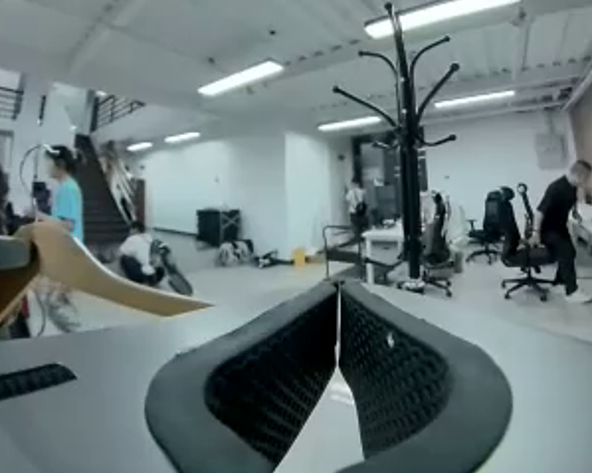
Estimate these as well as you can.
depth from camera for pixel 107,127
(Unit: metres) 5.61
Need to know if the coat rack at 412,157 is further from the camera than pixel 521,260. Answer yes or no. No
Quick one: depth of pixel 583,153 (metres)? 3.44
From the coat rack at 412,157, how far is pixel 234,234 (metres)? 5.15
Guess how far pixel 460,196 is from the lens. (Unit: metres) 5.00
